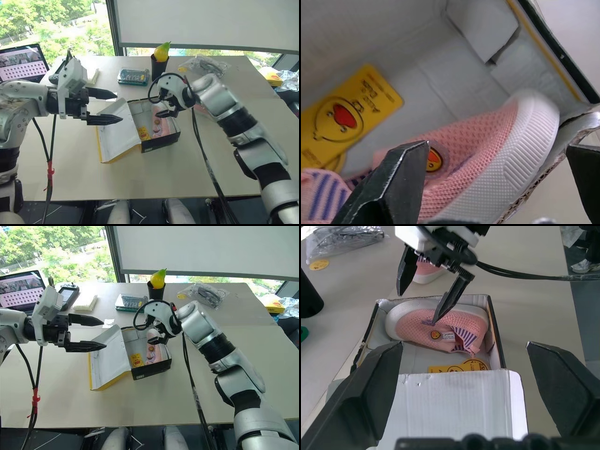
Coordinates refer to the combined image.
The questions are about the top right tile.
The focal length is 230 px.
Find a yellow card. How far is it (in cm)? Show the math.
Location: (348, 113)
Opposite edges: (324, 99), (355, 141)
Apparent size = sqrt((355 - 324)^2 + (141 - 99)^2) = 52 px
True size ≈ 3.8 cm
Distance from the camera = focal length * true size / apparent size = 230 * 3.8 / 52 = 16.8 cm
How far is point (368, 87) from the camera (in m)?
0.17
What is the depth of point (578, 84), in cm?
12.1
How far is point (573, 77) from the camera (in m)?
0.12
